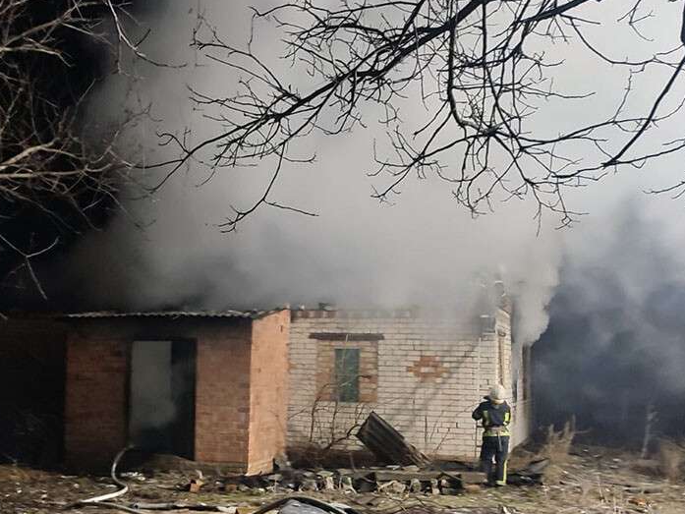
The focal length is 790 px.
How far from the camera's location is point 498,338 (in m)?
15.8

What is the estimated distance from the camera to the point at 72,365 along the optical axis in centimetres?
1444

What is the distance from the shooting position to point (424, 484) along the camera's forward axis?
1189 cm

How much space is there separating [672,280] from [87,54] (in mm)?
15038

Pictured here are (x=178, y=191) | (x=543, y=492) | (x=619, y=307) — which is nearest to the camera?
(x=543, y=492)

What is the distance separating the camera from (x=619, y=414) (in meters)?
21.7

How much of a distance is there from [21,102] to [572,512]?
9406 millimetres

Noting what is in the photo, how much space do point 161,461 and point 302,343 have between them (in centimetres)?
358

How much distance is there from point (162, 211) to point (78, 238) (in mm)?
2200

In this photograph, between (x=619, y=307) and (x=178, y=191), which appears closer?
(x=178, y=191)

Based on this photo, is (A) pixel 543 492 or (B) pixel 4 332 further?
(B) pixel 4 332

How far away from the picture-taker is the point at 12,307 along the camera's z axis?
16617 mm

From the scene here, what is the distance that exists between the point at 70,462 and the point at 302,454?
4.32m

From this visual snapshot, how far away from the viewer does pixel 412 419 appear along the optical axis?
576 inches

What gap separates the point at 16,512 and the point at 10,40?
18.6ft

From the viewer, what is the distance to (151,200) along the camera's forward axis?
1657 cm

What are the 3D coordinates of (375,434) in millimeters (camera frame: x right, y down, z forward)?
(576, 3131, 13880)

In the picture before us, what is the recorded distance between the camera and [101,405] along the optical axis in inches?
557

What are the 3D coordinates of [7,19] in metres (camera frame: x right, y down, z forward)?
(-4.25, -3.02, 9.88)

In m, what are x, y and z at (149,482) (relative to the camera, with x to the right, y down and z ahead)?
(-3.03, 3.54, 12.09)

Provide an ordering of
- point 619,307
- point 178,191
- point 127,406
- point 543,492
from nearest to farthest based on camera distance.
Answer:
point 543,492
point 127,406
point 178,191
point 619,307

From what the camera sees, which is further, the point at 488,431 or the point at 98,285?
the point at 98,285

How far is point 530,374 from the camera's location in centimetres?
2158
